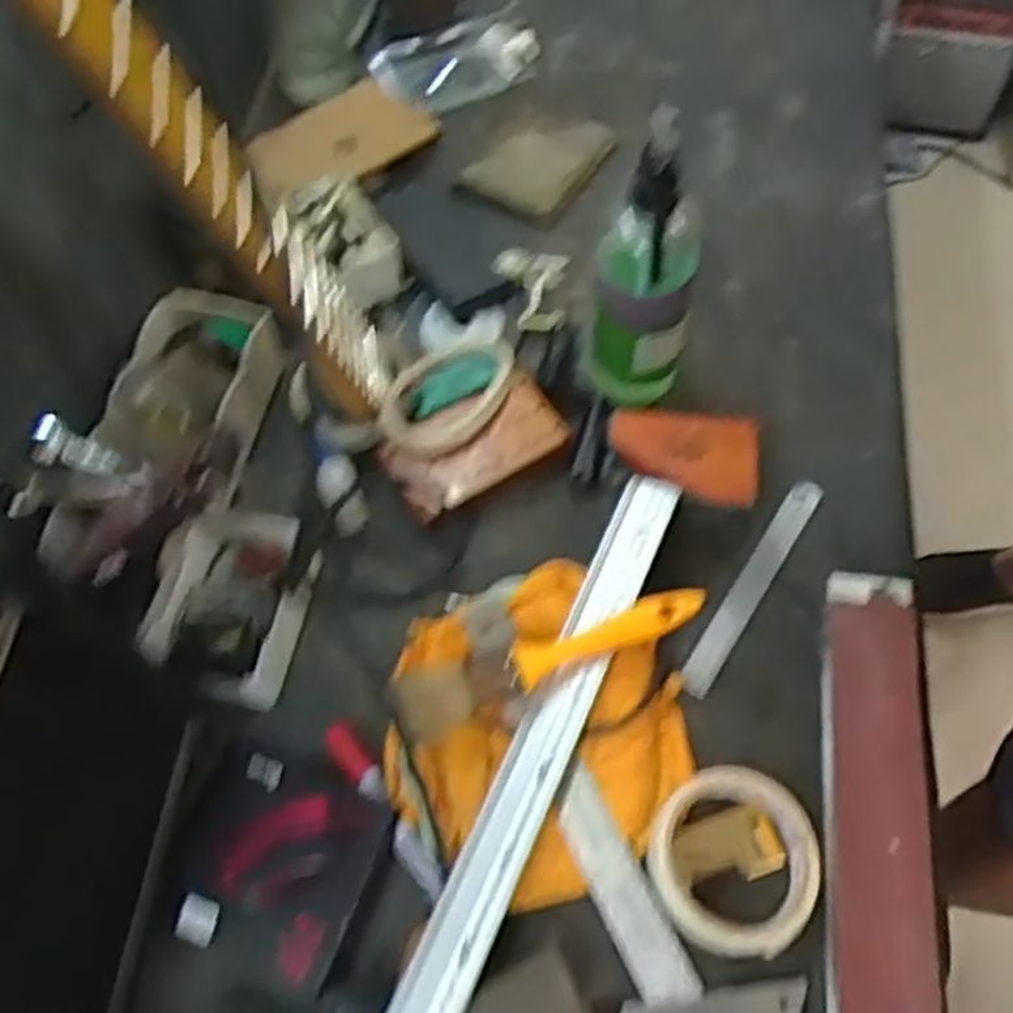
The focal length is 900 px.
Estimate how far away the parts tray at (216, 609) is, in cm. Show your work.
Opposite edges: (270, 513), (215, 700)
Physical span across the view ≈ 12.7 cm
Span in pixels = √((270 − 215)² + (700 − 513)²) = 195 px
Depth = focal length × physical span ÷ span in pixels = 900 × 12.7 ÷ 195 = 58.6 cm
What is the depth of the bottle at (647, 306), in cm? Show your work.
Opposite edges: (651, 217), (630, 405)
Physical span across the view ≈ 13.1 cm
Span in pixels = √((651 − 630)² + (405 − 217)²) = 189 px
Depth = focal length × physical span ÷ span in pixels = 900 × 13.1 ÷ 189 = 62.4 cm
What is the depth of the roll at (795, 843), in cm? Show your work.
Opposite edges: (734, 764), (734, 959)
Physical span across the view ≈ 11.0 cm
Span in pixels = 959 − 764 = 195 px
Depth = focal length × physical span ÷ span in pixels = 900 × 11.0 ÷ 195 = 50.8 cm
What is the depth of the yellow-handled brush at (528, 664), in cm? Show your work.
Opposite edges: (425, 741), (689, 588)
Physical span across the view ≈ 17.8 cm
Span in pixels = √((689 − 425)² + (741 − 588)²) = 305 px
Depth = focal length × physical span ÷ span in pixels = 900 × 17.8 ÷ 305 = 52.5 cm
